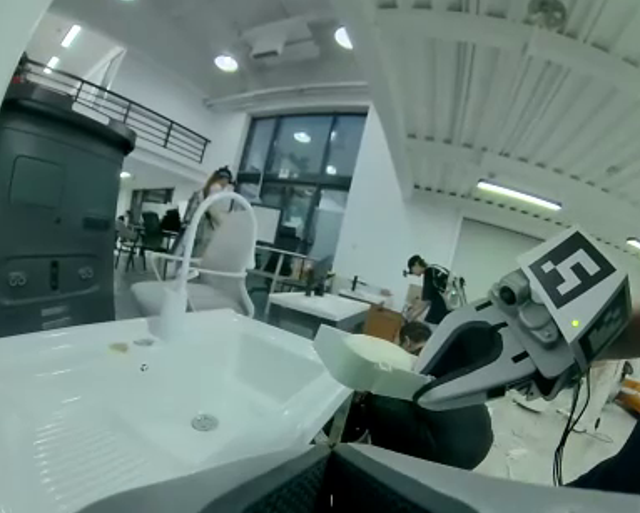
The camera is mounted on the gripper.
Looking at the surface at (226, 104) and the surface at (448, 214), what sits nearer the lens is the surface at (448, 214).
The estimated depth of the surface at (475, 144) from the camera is 2.88 meters.
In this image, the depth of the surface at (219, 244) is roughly 1.37 meters.
